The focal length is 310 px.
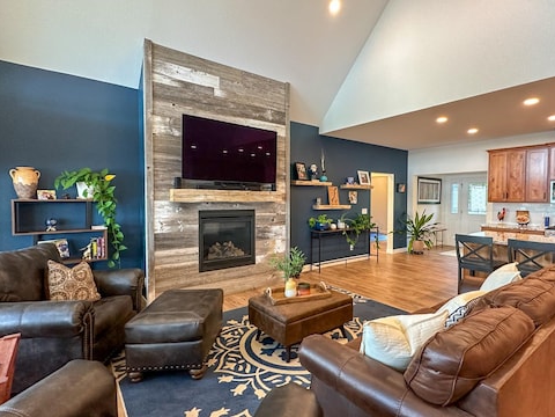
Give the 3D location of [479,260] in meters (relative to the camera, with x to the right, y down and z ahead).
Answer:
(2.43, 0.62, 3.49)

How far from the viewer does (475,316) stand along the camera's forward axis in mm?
1216

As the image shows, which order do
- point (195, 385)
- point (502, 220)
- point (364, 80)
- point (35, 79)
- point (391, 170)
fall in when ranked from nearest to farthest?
1. point (195, 385)
2. point (35, 79)
3. point (364, 80)
4. point (502, 220)
5. point (391, 170)

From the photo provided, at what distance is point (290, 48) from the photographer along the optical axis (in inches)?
177

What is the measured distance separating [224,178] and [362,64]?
2.91m

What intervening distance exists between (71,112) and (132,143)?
0.72 meters

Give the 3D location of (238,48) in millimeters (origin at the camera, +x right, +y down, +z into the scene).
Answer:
(-503, -2175, 4291)

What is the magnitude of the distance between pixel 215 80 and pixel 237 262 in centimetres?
263

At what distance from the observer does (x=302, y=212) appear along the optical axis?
238 inches

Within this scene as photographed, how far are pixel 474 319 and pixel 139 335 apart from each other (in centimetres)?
220

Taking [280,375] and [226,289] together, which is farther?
[226,289]

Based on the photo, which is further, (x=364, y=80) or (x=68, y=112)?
(x=364, y=80)

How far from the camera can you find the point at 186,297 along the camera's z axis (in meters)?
2.86

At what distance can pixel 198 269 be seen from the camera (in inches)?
175

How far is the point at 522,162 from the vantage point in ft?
17.7

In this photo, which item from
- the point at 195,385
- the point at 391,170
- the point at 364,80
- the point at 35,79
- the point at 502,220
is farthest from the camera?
the point at 391,170

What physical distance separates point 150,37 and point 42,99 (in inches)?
57.4

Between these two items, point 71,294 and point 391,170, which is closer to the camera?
point 71,294

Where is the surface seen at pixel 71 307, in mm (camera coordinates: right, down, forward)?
(-1329, 645, 2179)

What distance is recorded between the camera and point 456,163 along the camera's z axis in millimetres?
6806

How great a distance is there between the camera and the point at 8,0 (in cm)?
334

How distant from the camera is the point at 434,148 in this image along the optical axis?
725 cm

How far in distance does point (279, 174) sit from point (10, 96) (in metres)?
3.34
